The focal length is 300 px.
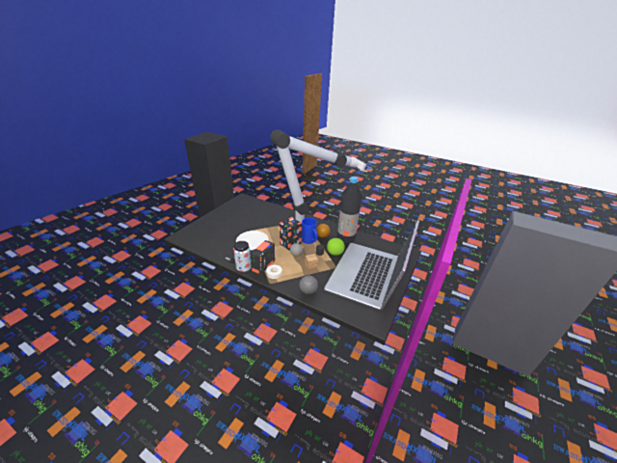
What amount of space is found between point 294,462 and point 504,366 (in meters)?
1.425

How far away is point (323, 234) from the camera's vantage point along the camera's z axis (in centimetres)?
139.6

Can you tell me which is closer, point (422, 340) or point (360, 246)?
point (360, 246)

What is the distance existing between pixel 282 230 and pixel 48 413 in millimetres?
1629

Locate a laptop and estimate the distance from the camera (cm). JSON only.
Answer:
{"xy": [369, 273], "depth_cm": 121.9}

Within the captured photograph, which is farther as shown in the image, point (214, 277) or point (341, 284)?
point (214, 277)

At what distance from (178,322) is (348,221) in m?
1.498

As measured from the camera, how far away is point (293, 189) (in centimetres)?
135.2

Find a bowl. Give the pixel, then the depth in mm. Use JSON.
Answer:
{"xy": [253, 238], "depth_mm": 1395}

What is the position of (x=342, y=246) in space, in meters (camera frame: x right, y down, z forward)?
(0.148, 0.065, 1.295)

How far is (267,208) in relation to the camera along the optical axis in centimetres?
164.0

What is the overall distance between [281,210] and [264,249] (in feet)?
1.562

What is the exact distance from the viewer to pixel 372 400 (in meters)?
1.708

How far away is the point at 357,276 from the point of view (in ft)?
3.943

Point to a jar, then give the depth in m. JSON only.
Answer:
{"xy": [242, 256], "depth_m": 1.165}

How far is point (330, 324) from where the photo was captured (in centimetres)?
213.4

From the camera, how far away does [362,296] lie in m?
1.113

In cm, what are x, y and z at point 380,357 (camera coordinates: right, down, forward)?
(46.5, 81.5, 193.6)

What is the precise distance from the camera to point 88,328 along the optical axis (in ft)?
6.675

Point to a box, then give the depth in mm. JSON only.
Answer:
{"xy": [262, 257], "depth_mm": 1172}
